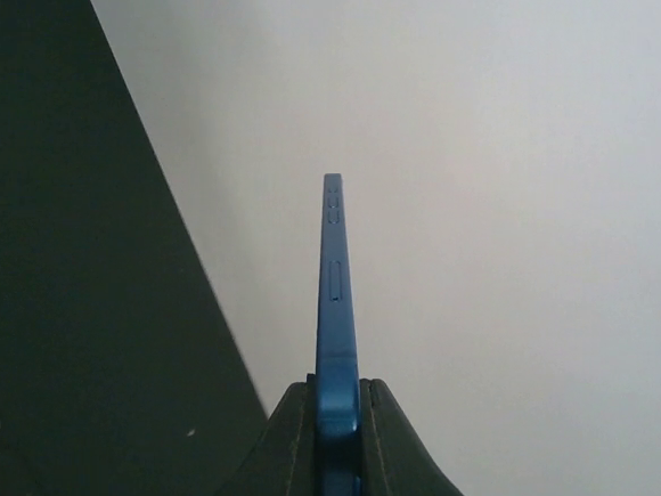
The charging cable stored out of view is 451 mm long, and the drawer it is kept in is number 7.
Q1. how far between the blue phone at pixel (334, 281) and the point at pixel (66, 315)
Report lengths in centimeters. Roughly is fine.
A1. ~39 cm

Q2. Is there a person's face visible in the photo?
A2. No, there isn't

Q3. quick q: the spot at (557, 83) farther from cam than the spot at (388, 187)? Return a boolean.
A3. false

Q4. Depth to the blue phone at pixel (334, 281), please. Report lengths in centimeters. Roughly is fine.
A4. ~11 cm

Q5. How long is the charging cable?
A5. 451 mm

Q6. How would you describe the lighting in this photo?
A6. Dim and uneven

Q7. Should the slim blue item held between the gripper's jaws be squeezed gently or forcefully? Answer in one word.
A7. Gently

